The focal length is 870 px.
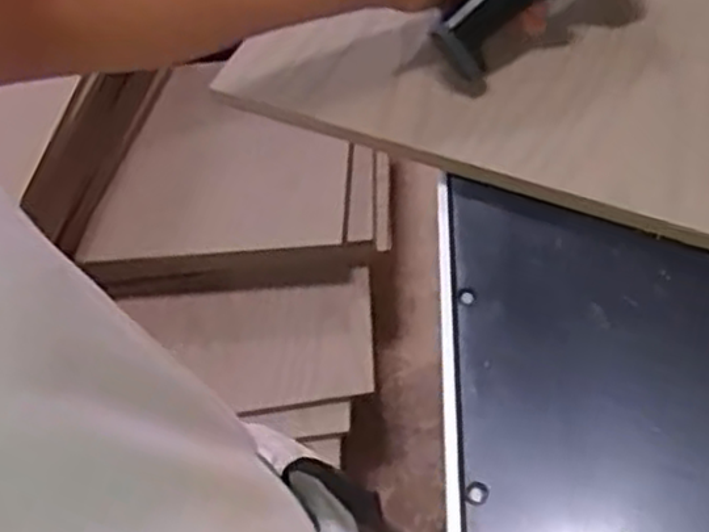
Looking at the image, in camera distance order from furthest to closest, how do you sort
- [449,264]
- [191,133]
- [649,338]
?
[191,133], [449,264], [649,338]

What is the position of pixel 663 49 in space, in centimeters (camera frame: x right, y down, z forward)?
(23.0, -16.2, 61.3)

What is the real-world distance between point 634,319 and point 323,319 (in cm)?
78.7

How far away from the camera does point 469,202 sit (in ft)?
1.919

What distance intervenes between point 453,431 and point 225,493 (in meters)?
0.164

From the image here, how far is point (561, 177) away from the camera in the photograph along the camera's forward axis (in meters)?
0.565

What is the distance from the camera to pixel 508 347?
0.523 m

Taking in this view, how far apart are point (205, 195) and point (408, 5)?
3.338 ft

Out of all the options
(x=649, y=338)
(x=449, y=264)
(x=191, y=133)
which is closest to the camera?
(x=649, y=338)

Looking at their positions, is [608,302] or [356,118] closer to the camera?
[608,302]

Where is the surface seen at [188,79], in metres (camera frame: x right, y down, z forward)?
(-0.271, -0.314, 1.512)

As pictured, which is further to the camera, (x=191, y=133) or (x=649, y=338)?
(x=191, y=133)

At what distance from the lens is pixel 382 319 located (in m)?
1.614

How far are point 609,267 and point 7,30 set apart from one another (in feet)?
1.191

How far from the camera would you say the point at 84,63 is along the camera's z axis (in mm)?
525

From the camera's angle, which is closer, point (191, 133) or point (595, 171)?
point (595, 171)

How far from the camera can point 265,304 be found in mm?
1318

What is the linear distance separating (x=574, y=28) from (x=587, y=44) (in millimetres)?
21

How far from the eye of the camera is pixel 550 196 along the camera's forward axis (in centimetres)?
56.8

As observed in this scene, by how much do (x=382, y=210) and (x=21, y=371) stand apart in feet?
3.716

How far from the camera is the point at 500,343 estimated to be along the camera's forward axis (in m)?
0.525

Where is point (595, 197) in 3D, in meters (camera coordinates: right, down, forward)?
(0.159, -0.044, 0.554)

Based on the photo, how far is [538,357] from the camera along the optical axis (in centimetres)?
51.5
